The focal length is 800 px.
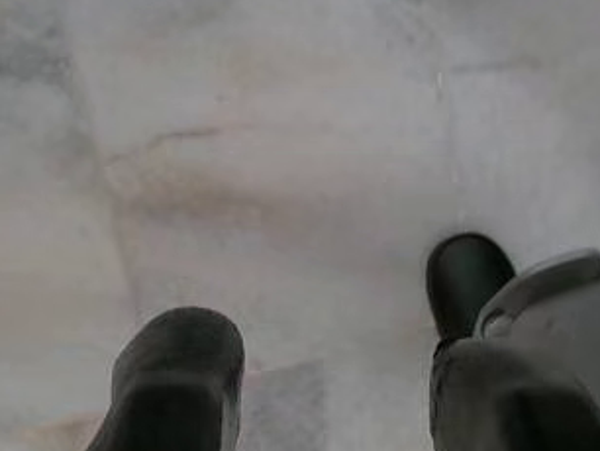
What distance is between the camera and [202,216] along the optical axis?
650 millimetres

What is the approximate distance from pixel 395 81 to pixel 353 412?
26.7 centimetres

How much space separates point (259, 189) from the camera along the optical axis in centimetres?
64.5

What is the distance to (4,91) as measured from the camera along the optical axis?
2.157 ft

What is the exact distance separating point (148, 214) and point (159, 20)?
0.155 metres

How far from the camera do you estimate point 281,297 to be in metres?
0.649

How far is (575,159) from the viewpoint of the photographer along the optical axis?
62.5 centimetres

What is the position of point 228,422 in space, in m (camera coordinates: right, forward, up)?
(-0.007, 0.080, -0.020)

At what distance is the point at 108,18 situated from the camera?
64.6 cm

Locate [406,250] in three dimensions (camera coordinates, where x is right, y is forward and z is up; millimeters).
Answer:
(84, 638, -21)

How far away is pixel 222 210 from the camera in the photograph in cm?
64.8

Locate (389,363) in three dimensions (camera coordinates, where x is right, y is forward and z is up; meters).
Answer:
(0.071, 0.644, -0.113)

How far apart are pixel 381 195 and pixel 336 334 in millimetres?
118

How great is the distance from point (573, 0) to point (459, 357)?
0.585 meters

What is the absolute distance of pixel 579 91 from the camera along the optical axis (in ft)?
2.036

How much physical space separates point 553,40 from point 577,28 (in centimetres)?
1.9

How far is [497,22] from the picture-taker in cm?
62.1

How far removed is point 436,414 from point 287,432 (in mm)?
573
